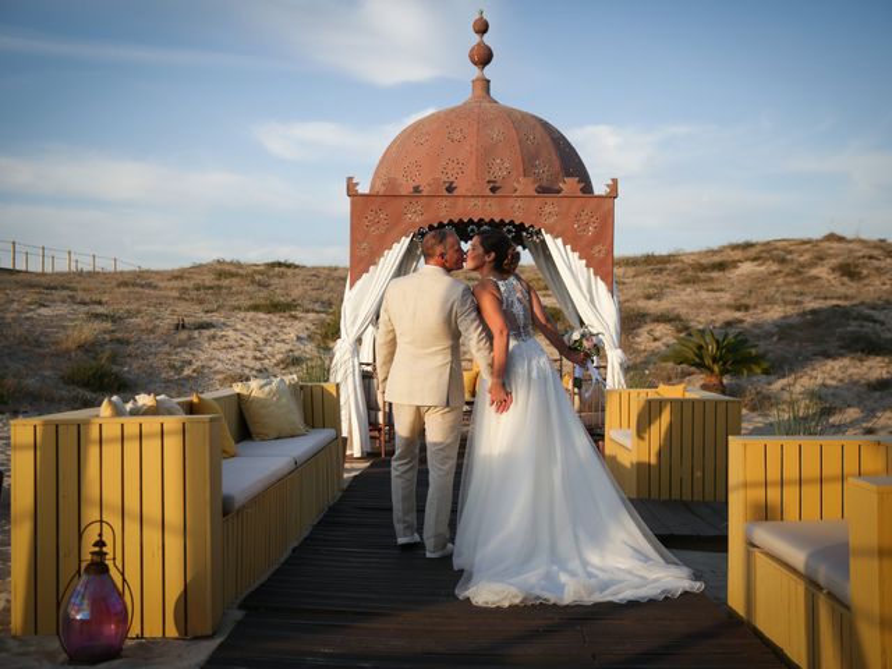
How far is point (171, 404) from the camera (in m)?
3.758
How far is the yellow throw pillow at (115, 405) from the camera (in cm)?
336.7
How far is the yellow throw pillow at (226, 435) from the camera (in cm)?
473.2
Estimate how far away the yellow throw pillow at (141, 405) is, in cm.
356.2
